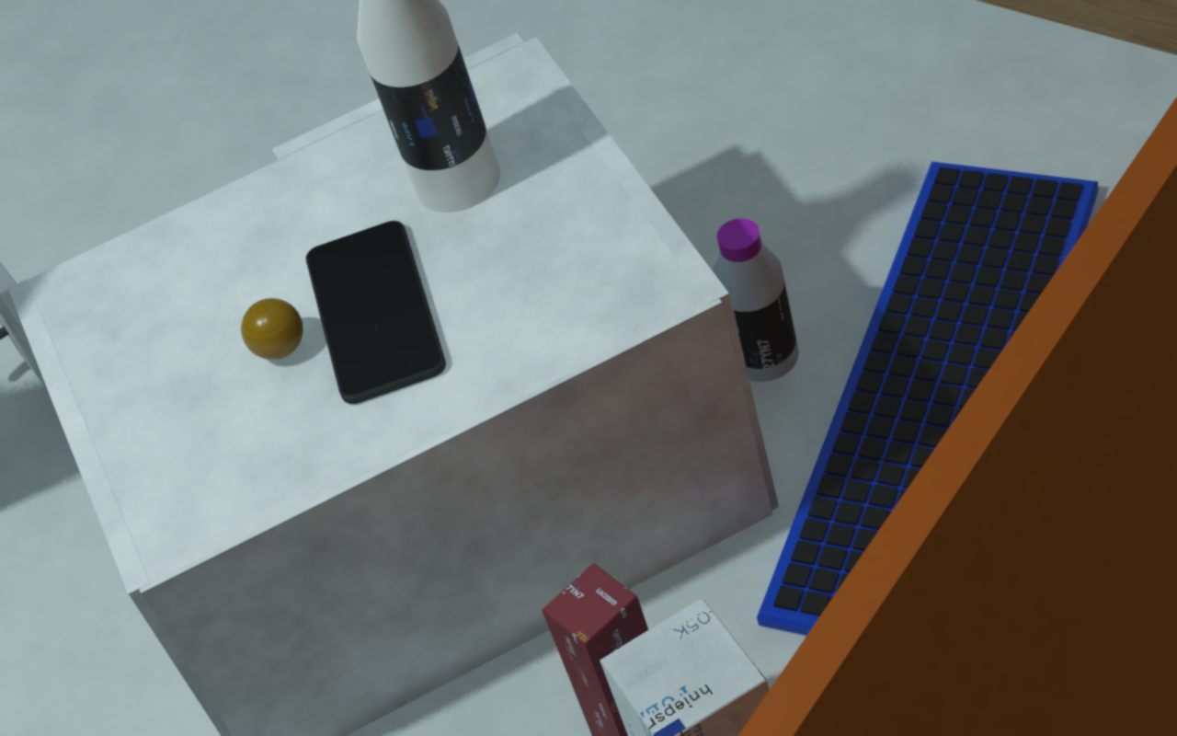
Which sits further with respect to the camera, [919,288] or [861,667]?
[919,288]

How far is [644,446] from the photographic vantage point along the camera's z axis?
4.587ft

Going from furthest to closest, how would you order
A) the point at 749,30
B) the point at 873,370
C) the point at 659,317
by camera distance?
the point at 749,30 > the point at 873,370 > the point at 659,317

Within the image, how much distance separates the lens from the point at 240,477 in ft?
4.356

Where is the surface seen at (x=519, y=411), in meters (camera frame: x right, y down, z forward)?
(-0.042, 0.027, 1.325)

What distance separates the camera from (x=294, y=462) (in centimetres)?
132.7

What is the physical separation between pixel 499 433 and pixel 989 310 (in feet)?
1.406

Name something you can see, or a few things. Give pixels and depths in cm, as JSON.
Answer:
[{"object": "ball", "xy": [271, 328], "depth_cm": 135.7}]

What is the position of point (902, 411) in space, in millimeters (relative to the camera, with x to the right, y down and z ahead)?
(222, 31, 1520)

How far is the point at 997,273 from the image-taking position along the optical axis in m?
1.584

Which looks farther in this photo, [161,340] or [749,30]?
[749,30]

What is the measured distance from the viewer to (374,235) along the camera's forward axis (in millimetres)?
1430

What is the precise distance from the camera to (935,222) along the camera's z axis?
163.0cm

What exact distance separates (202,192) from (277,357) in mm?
518

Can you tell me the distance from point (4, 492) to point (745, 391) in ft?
2.038

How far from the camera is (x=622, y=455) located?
1395 millimetres

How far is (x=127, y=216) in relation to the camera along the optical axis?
6.072 feet

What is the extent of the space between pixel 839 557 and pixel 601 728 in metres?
0.212
